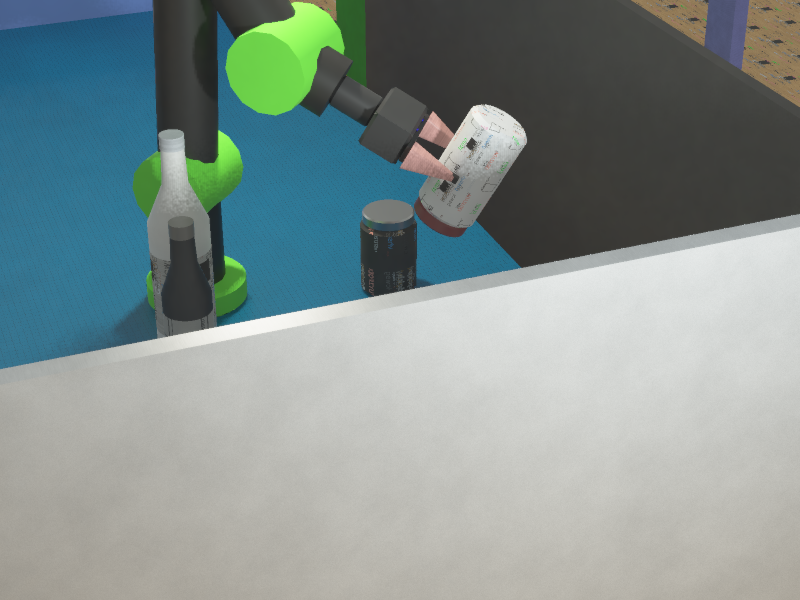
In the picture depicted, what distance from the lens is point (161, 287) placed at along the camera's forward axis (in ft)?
6.317

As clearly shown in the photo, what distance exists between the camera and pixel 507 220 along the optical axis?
281.1 centimetres

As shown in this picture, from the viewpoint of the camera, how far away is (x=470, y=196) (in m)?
1.846

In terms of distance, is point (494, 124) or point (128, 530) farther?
point (494, 124)

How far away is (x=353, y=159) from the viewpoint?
2.514 m

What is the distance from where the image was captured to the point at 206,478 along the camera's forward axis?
116.4cm

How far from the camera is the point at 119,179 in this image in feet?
8.043

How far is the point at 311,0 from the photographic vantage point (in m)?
5.842

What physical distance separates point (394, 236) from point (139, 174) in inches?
13.44

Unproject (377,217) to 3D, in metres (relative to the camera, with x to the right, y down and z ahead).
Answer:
(-0.030, -0.109, 2.072)

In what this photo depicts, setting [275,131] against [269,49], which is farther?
[275,131]

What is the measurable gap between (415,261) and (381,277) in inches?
2.10

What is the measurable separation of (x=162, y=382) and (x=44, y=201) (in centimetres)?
134.4

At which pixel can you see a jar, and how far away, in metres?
(475, 167), 1.826 metres

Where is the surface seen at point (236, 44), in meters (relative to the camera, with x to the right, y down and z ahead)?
(-0.189, -0.295, 1.808)

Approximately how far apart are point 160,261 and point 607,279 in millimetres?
826

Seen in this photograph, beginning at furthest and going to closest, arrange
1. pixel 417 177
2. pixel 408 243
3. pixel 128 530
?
pixel 417 177
pixel 408 243
pixel 128 530

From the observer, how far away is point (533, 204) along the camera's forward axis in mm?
2691
